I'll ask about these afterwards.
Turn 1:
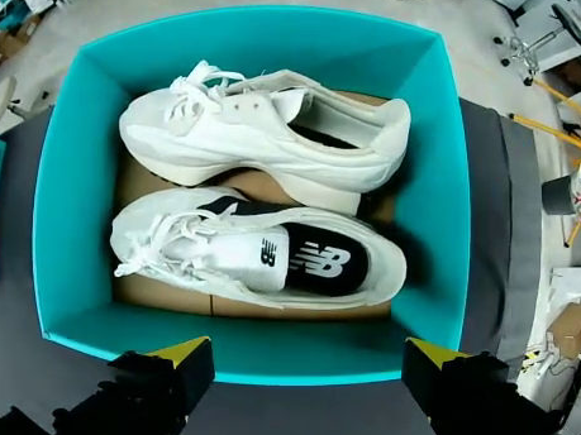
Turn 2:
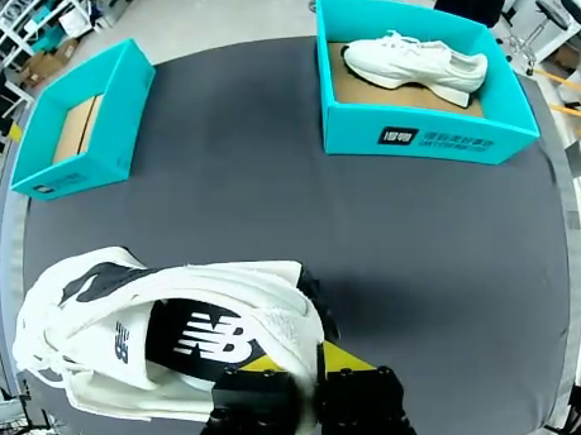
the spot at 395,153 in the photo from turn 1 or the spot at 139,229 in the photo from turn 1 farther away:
the spot at 139,229 in the photo from turn 1
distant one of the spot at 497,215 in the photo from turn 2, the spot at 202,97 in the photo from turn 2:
the spot at 202,97 in the photo from turn 2
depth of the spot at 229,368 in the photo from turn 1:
6 inches
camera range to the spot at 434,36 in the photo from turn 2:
17 inches
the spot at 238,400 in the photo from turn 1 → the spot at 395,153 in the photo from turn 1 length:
13 inches
